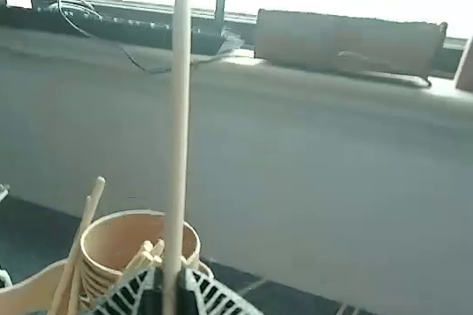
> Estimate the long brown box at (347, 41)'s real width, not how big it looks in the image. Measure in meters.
0.053 m.
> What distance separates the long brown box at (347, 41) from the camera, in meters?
0.425 m.
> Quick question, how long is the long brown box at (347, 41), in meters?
0.184 m.
